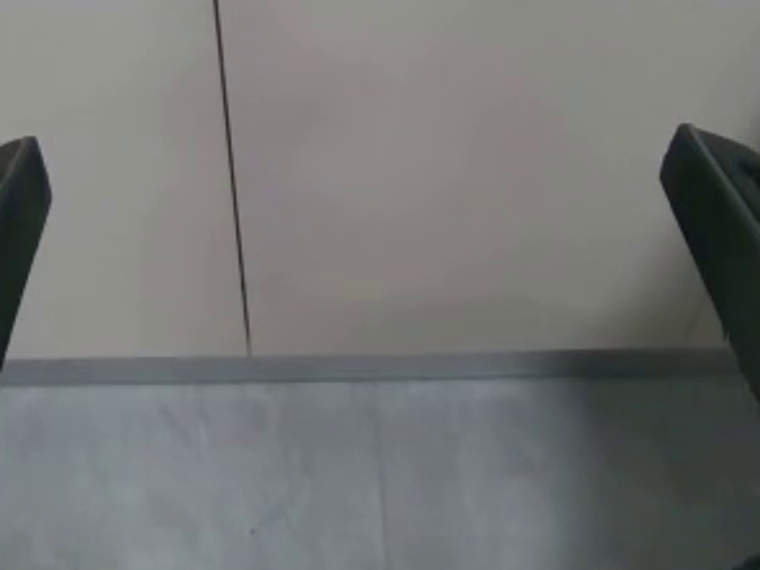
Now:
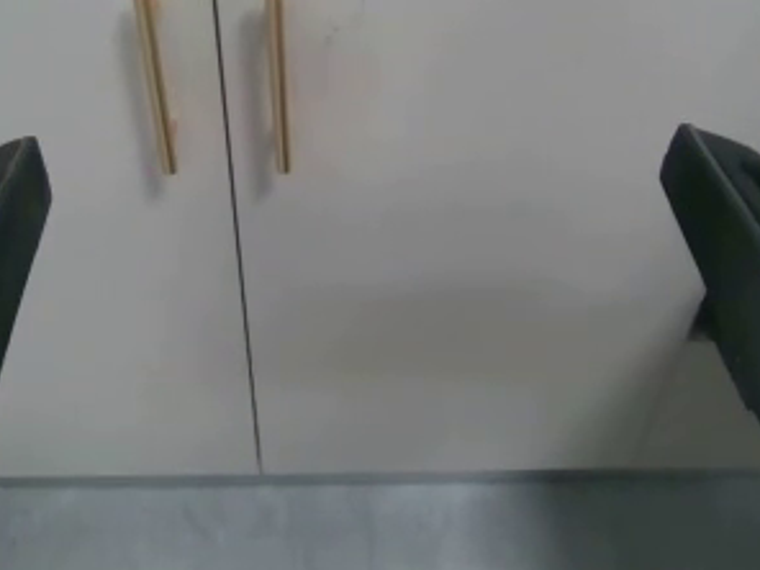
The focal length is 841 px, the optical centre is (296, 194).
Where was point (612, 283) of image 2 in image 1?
[672, 84]
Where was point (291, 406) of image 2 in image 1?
[284, 260]
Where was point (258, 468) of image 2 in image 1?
[246, 350]
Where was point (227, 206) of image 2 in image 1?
out of view
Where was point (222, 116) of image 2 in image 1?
out of view
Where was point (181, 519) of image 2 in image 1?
[158, 420]
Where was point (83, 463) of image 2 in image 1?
[41, 339]
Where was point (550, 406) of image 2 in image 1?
[591, 264]
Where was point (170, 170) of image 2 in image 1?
out of view
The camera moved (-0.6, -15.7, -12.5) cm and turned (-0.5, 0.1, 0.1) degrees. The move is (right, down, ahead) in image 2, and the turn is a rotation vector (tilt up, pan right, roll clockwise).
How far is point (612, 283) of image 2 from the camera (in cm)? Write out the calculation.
In image 1: (672, 84)
Lens distortion: small
Corrected for the turn = (672, 84) rotated by (0.5, -0.1, -0.1) degrees = (670, 76)
Parallax in y = 76 - 283 = -207 px
Pixels from centre = 76 - 194 = -118 px
Depth = (focal length · move down - pixels from centre · move ahead) / parallax = (841 · (-15.7) - (-118) · (-12.5)) / (-207) = (-13203.7 - 1475) / (-207) = -14678.7 / (-207) = 70.9 cm
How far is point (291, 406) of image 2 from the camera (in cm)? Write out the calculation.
In image 1: (284, 260)
Lens distortion: small
Corrected for the turn = (284, 260) rotated by (0.5, -0.1, -0.1) degrees = (283, 253)
Parallax in y = 253 - 406 = -153 px
Pixels from centre = 253 - 194 = 59 px
Depth = (focal length · move down - pixels from centre · move ahead) / parallax = (841 · (-15.7) - 59 · (-12.5)) / (-153) = (-13203.7 - (-737.5)) / (-153) = -12466.2 / (-153) = 81.5 cm
